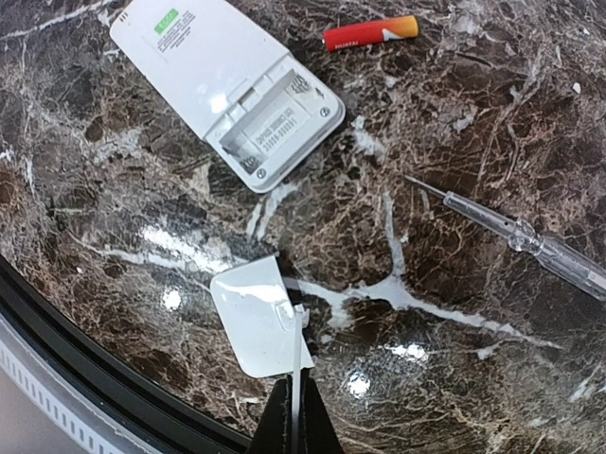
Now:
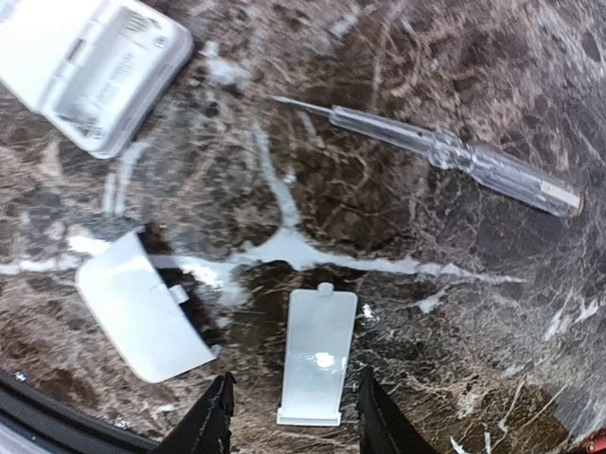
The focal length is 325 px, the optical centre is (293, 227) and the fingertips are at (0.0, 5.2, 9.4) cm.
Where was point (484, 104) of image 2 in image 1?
[557, 202]
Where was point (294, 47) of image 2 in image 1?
[423, 135]
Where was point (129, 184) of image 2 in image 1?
[273, 217]
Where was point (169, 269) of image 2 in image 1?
[294, 290]
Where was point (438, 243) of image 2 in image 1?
[502, 306]
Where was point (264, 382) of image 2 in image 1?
[343, 392]
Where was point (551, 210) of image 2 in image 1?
[594, 294]
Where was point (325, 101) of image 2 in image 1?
[440, 183]
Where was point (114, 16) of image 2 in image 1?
[284, 76]
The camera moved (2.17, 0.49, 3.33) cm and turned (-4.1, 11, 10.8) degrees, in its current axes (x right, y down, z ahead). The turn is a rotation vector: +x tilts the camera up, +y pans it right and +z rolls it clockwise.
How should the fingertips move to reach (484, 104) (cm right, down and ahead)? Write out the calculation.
Same point in image 1: (557, 202)
Lens distortion: noticeable, but triangulation still works here
With the camera's turn undone = (557, 202) rotated by (4.1, -11, -10.8) degrees = (459, 144)
Shift in y = 144 − 104 = 40 px
Pixels from centre = 144 − 227 = -83 px
Depth = (focal length × move down − pixels from centre × move ahead) ÷ shift = (325 × 0.49 − (-83) × 3.33) ÷ 40 = (159.25 − (-276.39)) ÷ 40 = 435.64 ÷ 40 = 10.9 cm
Right of the camera ≈ 7.7 cm
Down from the camera ≈ -5.0 cm
From the fingertips = (right, down, depth) − fingertips = (7.7, -5.0, 10.9) − (0.0, 5.2, 9.4) = (7.7, -10.2, 1.5) cm
Would closing now pinch that exact spot? no
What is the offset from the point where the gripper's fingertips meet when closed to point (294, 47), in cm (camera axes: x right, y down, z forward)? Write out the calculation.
Same point in image 1: (423, 135)
Lens distortion: too large to triangulate
Estimated depth ≈ 10.0 cm
Right of the camera ≈ 0.0 cm
Down from the camera ≈ -6.2 cm
From the fingertips = (right, down, depth) − fingertips = (0.0, -6.2, 10.0) − (0.0, 5.2, 9.4) = (0.0, -11.4, 0.6) cm
Would closing now pinch that exact spot? no
